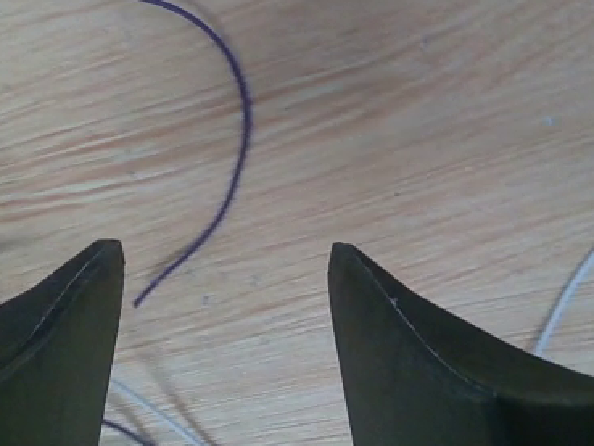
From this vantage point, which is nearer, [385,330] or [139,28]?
[385,330]

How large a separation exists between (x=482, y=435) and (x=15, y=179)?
17.6 centimetres

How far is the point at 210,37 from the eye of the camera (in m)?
0.185

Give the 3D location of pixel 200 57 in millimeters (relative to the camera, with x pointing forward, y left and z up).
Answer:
(186, 29, 50)

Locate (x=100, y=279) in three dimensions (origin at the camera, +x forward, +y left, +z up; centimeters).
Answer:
(12.2, 3.9, -1.1)

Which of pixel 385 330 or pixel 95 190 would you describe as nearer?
pixel 385 330

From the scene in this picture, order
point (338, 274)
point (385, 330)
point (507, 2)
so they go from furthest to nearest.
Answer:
1. point (507, 2)
2. point (338, 274)
3. point (385, 330)

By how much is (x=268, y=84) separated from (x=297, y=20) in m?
0.020

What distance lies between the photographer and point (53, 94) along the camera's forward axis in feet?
0.632

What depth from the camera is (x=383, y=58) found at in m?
0.181

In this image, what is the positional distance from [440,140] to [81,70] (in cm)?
11.1

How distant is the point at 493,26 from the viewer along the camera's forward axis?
0.176 m

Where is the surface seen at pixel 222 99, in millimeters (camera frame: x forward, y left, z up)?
(187, 22, 37)

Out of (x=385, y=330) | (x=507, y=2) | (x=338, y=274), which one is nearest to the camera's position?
(x=385, y=330)

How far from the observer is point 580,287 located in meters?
0.186

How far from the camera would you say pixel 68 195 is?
0.648 feet

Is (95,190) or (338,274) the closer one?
(338,274)

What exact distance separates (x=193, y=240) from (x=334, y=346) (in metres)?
0.054

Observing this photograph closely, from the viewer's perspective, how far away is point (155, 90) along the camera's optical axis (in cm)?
18.9

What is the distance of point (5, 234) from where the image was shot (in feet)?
0.663

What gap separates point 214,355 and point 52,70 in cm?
10.4

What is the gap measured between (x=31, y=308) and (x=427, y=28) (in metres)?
0.132

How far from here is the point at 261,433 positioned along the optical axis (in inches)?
8.03
